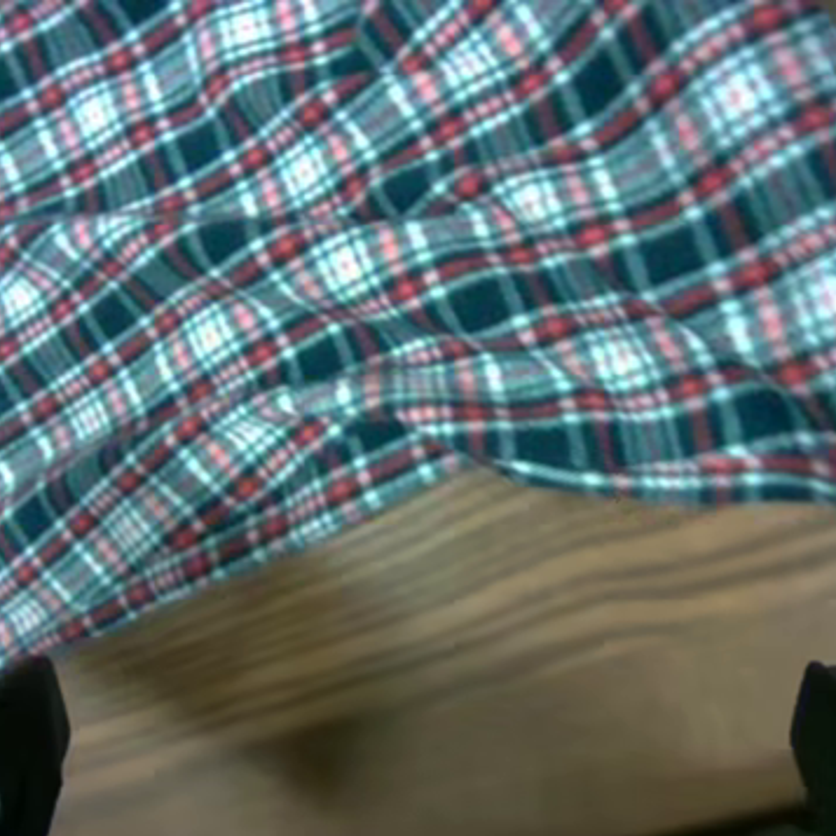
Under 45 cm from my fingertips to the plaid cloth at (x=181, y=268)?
yes

